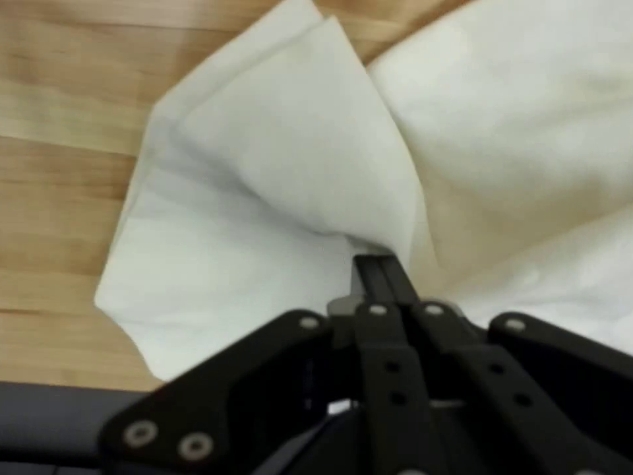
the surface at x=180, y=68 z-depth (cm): 20.7
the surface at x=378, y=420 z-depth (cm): 8.0
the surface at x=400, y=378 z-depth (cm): 9.3
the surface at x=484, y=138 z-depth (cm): 21.0
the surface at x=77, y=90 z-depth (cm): 20.6
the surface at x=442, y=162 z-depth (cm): 21.3
